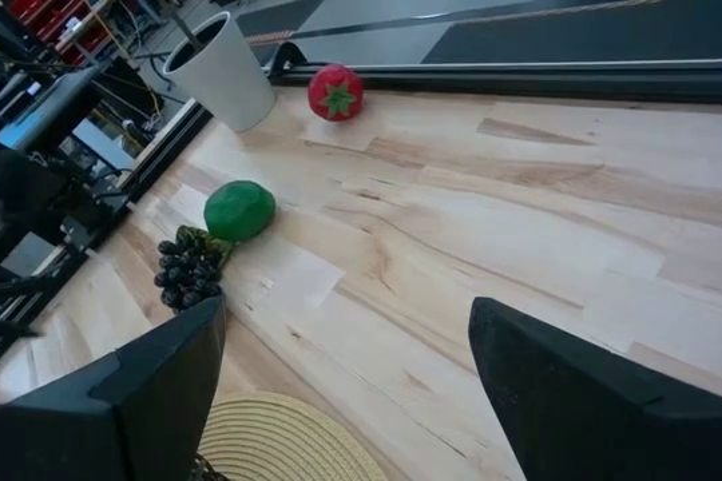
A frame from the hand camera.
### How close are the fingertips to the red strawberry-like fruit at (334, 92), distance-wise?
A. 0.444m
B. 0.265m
A. 0.444m

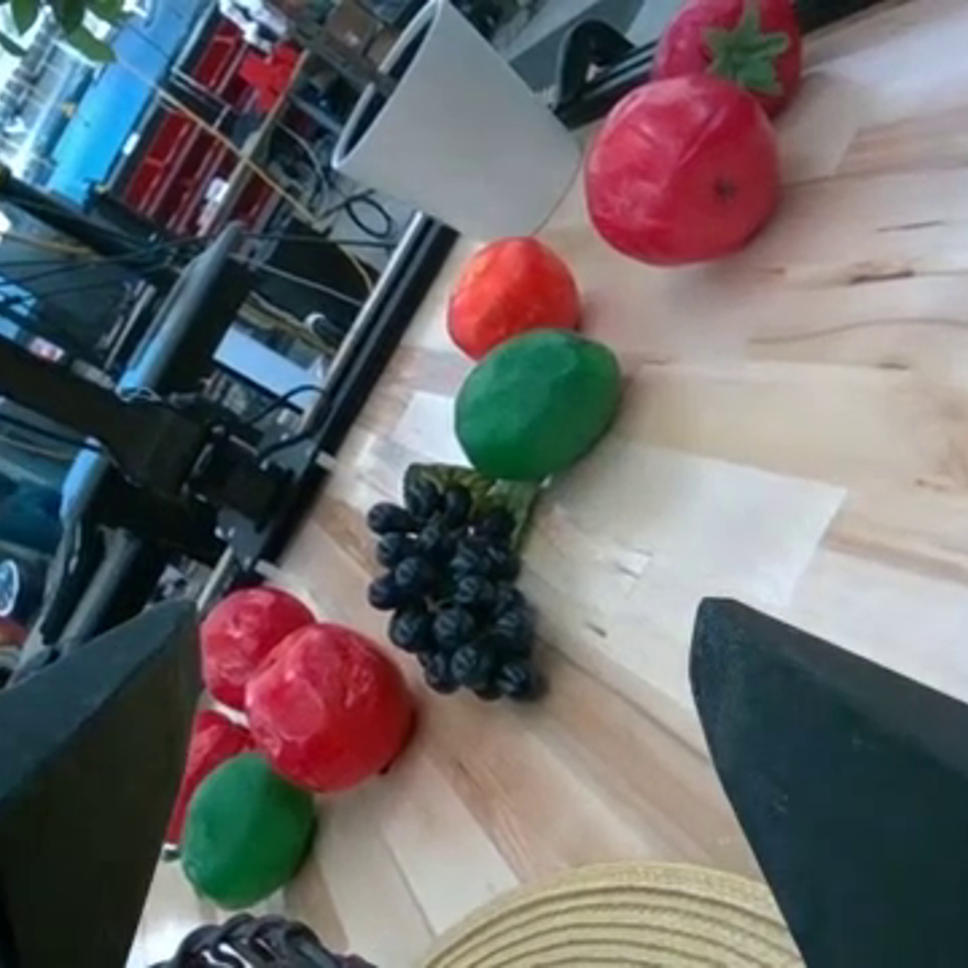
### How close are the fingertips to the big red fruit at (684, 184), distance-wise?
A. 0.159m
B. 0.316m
B. 0.316m

